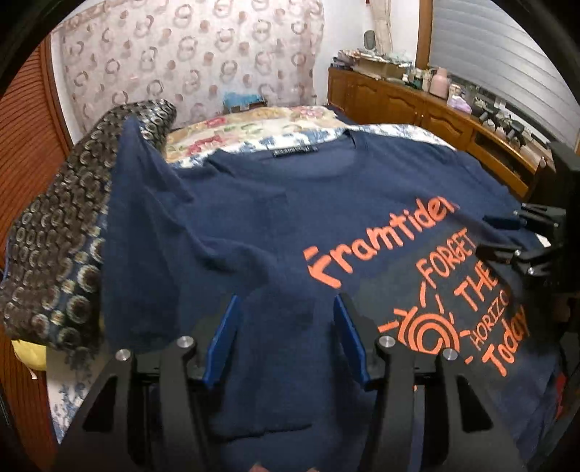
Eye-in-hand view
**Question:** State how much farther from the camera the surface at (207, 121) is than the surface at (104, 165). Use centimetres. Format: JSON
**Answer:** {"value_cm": 102.5}

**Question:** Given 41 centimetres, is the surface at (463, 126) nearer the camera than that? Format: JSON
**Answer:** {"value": false}

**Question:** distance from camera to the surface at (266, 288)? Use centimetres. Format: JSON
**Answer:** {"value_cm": 14.6}

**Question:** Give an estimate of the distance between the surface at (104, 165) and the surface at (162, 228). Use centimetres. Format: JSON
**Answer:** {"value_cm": 10.6}

